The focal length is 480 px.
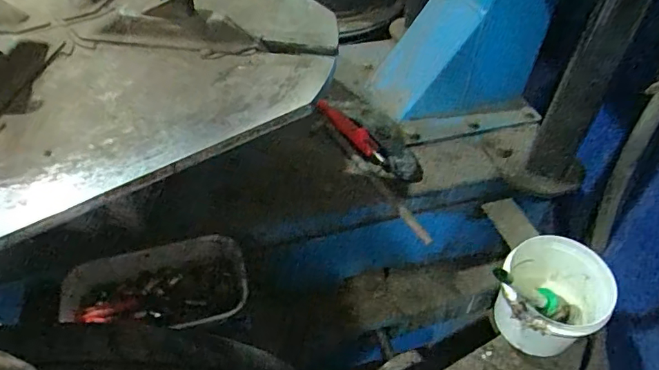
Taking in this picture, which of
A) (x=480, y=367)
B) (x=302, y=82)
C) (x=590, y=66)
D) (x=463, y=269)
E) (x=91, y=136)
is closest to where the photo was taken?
(x=91, y=136)

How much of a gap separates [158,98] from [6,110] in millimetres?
134

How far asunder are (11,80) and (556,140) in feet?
2.030

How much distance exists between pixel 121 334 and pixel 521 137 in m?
0.578

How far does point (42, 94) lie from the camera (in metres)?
0.463

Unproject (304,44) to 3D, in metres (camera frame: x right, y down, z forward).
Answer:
(-0.029, -0.158, 0.542)

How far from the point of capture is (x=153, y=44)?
0.522m

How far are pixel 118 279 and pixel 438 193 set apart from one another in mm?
416

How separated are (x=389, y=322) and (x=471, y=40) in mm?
425

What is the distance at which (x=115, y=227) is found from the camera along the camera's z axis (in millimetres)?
503

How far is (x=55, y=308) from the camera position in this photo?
0.541m

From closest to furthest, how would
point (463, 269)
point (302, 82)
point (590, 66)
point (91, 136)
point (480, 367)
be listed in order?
1. point (91, 136)
2. point (302, 82)
3. point (590, 66)
4. point (480, 367)
5. point (463, 269)

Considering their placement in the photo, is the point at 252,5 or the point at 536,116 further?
the point at 536,116

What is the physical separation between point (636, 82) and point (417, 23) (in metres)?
0.328

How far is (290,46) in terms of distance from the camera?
0.540 meters

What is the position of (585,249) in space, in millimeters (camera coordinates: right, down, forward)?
(323, 81, 607)

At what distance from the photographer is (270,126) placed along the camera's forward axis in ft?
1.489

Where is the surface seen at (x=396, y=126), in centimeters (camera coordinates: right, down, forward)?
(9.8, -8.6, 70.8)

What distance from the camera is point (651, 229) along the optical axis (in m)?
0.649

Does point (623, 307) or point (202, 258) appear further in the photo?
point (623, 307)

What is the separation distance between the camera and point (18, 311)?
0.534 metres

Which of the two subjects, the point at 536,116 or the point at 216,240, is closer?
the point at 216,240

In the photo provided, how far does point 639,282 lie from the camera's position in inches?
27.10
